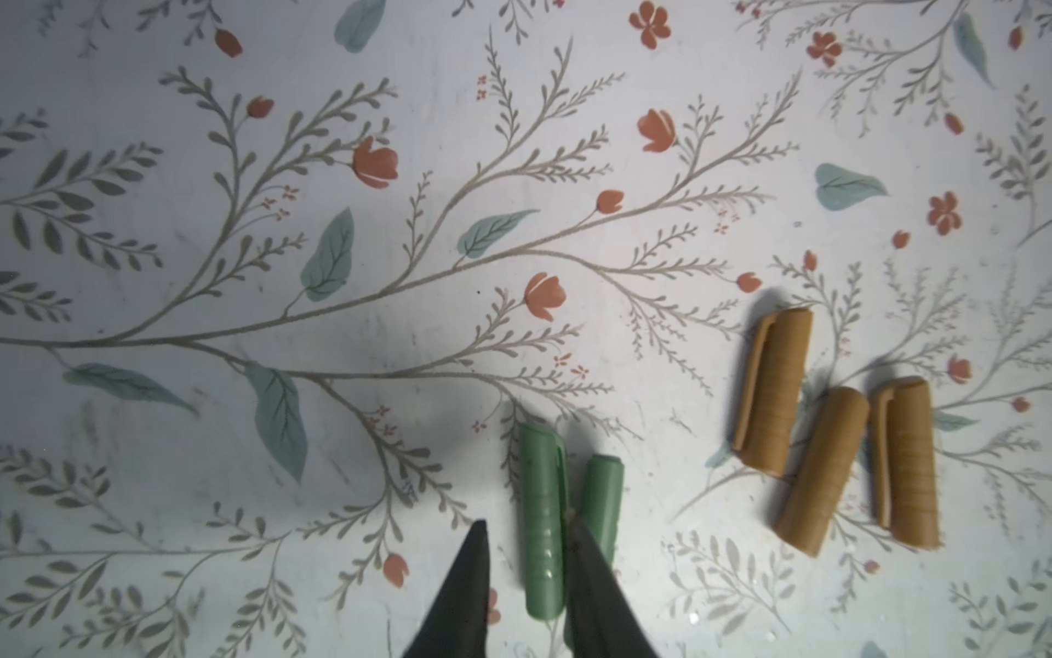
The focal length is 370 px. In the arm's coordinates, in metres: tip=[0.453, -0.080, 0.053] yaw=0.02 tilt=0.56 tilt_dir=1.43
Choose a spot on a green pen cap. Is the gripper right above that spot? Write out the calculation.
Green pen cap: at (543, 513)
Spot straight below the gripper: (517, 498)
Error right in the picture ~ 0.008 m
Error up in the picture ~ -0.003 m
Picture right, in the arm's axes = (cos(yaw), sin(yaw)) = (cos(0.02), sin(0.02)) = (1.000, 0.020)
Picture up, in the arm's axes = (-sin(yaw), cos(yaw)) = (-0.020, 1.000)
Move = error right * picture right + error up * picture up = 0.008 * (1.000, 0.020) + (-0.003) * (-0.020, 1.000) = (0.008, -0.003) m
New position = tip + move = (0.453, -0.080) + (0.008, -0.003) = (0.461, -0.083) m
Distance to move = sqrt(0.008**2 + (-0.003)**2) = 0.009 m
Lined up (within 0.02 m)? 0.009 < 0.02, so yes
